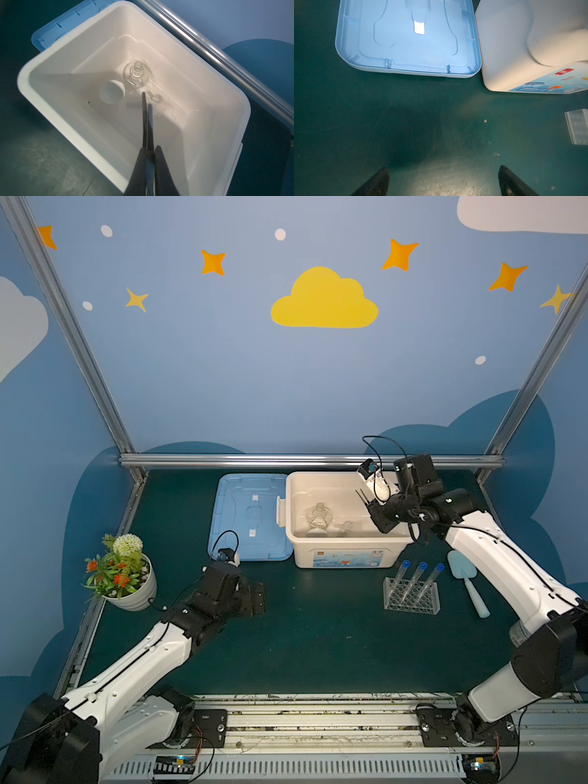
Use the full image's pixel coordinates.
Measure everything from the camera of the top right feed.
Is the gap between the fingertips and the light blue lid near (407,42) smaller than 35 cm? Yes
